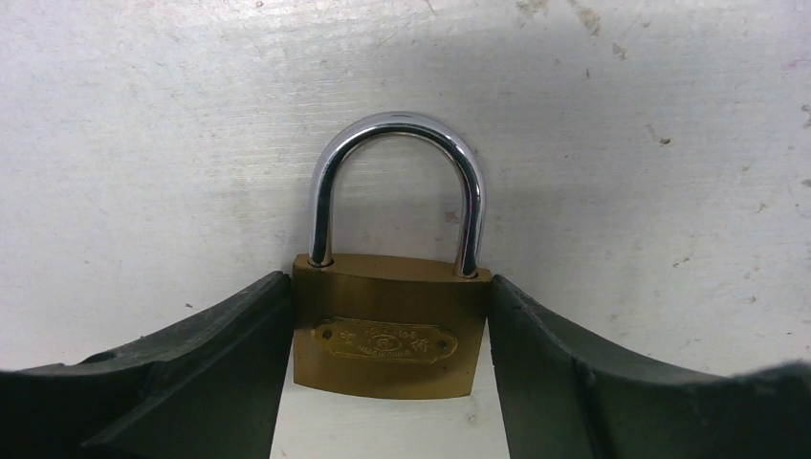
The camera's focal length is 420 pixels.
Robot gripper fingers open to 8 centimetres: is the brass padlock too wide to fit between them? no
Answer up or down. In the frame, which way is the brass padlock from the steel shackle? down
